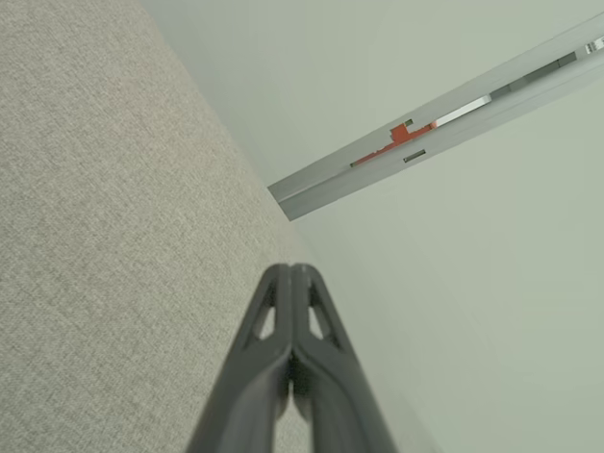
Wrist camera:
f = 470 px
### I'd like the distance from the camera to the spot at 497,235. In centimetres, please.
The spot at 497,235 sits about 79.1 centimetres away.

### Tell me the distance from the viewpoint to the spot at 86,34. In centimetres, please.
I'd estimate 27.8 centimetres.

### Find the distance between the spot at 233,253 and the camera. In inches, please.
Roughly 12.5 inches from the viewpoint.

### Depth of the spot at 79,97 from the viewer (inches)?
Roughly 9.7 inches.

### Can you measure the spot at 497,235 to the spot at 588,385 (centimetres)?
Approximately 41.3 centimetres.

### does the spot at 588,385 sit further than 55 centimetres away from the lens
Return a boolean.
True

